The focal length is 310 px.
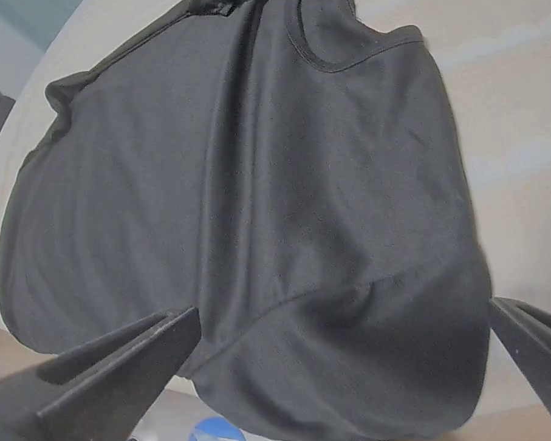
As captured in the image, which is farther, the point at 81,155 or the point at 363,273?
the point at 81,155

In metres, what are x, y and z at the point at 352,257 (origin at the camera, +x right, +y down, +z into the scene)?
(0.036, 0.018, 0.146)

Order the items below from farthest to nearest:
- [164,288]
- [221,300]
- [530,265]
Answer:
[164,288]
[221,300]
[530,265]

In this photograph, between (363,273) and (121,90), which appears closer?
(363,273)

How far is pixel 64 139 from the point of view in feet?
1.333

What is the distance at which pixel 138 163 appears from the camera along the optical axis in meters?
0.272

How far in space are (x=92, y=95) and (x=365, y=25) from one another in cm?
39.5

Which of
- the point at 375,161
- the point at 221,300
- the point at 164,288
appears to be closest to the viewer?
the point at 375,161

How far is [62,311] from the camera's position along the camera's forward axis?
279mm

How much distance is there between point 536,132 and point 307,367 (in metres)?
0.155

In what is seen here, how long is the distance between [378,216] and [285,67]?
132 mm

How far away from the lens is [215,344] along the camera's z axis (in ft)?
0.583

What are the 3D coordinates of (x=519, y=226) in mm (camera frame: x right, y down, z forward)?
(103, 7, 111)

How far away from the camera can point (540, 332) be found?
60 mm

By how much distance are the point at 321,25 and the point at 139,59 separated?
26.8cm

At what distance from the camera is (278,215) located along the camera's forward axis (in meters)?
0.174

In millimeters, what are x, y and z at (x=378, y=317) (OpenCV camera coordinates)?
(43, 43, 132)

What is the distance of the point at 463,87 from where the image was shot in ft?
0.456

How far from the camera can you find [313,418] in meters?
0.136

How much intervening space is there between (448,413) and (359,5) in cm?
25.9

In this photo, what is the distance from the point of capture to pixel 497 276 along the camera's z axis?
4.44 inches

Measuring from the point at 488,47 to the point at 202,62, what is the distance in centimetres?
24.4

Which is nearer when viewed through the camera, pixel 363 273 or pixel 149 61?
pixel 363 273
